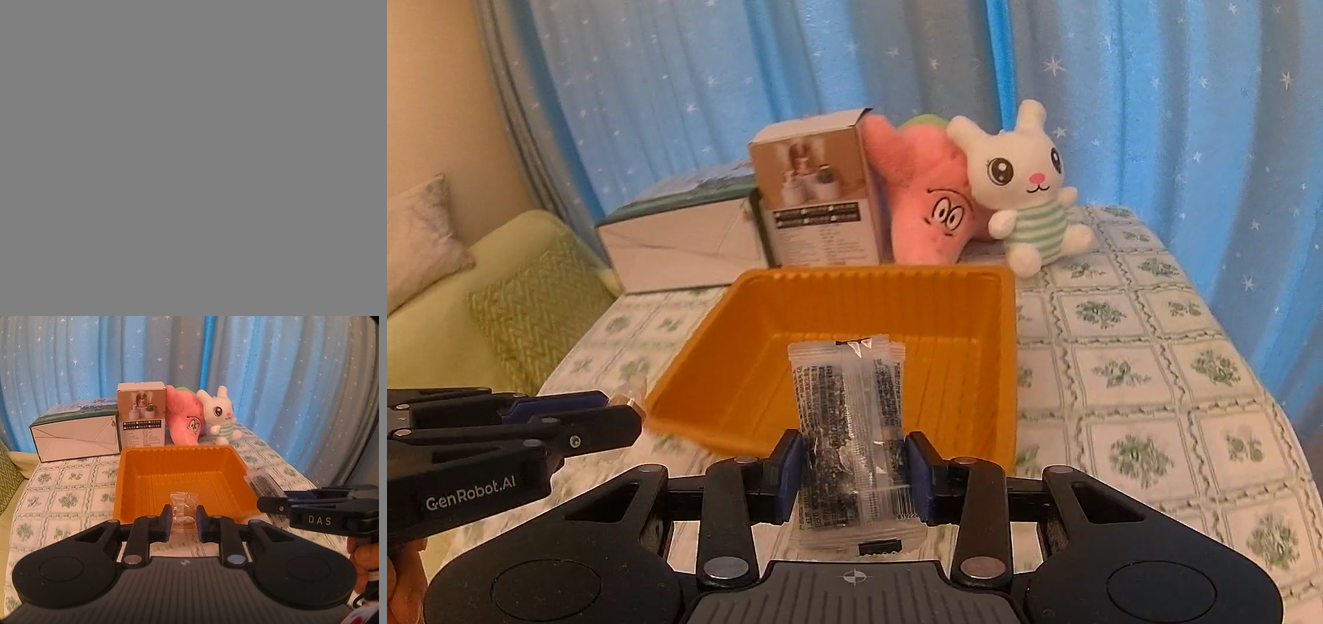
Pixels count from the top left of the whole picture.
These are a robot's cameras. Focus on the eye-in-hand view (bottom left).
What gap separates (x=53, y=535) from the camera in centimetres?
25.6

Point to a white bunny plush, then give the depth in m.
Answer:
(220,411), 0.501 m

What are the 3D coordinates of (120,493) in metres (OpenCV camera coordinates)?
(-0.111, 0.047, 0.287)

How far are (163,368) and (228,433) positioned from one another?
1.286 feet

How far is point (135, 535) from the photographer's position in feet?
0.25

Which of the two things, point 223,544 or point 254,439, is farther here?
point 254,439

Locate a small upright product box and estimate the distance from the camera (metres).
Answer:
(142, 418), 0.472 metres

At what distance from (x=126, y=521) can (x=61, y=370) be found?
0.79m

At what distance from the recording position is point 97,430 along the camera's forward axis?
0.43 m

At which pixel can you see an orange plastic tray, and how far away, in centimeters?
[132,482], 37.4 centimeters

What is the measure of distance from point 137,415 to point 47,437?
10.90 inches

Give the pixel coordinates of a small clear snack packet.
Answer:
[183, 508]

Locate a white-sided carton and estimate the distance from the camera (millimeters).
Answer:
(76, 435), 416 millimeters

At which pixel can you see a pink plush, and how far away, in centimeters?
(187,420), 52.1 centimeters

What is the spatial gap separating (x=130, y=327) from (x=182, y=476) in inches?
24.77

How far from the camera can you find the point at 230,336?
20.99 inches

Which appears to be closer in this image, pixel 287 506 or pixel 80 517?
pixel 287 506

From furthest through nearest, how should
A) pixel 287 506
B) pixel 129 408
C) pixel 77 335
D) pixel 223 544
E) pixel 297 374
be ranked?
pixel 297 374 > pixel 77 335 > pixel 129 408 > pixel 287 506 > pixel 223 544

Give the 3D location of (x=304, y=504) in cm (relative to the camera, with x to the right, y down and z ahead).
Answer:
(11.2, 3.6, 13.5)

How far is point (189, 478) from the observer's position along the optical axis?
429 millimetres

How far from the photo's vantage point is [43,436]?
1.246 ft

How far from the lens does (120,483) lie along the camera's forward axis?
30.5 centimetres

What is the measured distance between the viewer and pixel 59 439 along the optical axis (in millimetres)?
403
